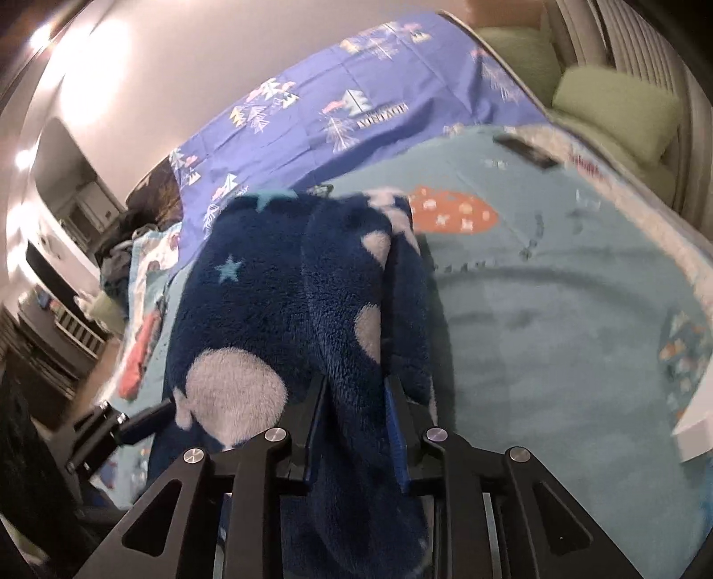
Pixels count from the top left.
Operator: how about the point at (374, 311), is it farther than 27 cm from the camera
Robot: No
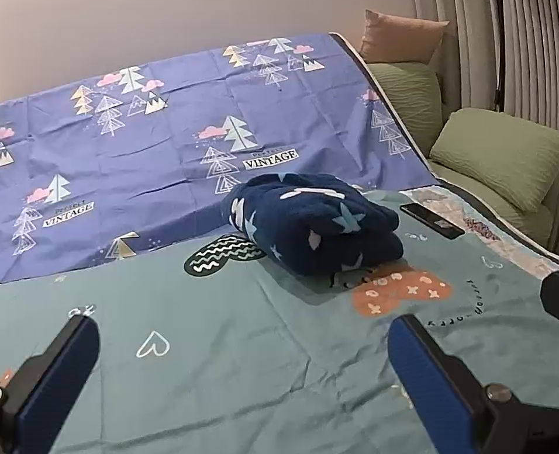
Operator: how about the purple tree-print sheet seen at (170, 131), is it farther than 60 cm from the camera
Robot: Yes
